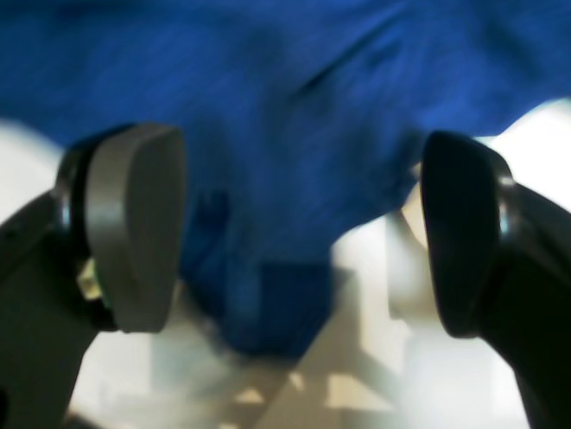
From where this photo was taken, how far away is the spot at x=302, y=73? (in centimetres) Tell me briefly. The z-distance from the camera to the spot at x=302, y=73 is 18.4 cm.
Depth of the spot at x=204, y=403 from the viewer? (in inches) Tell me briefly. Relative to the camera, the spot at x=204, y=403 sits at a depth of 8.2 in.
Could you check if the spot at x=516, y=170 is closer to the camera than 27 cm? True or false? True
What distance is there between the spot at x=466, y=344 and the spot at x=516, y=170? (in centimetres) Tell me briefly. distance from the spot at x=466, y=344 to the spot at x=516, y=170 is roughly 6.7 cm
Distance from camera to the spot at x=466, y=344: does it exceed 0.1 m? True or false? True
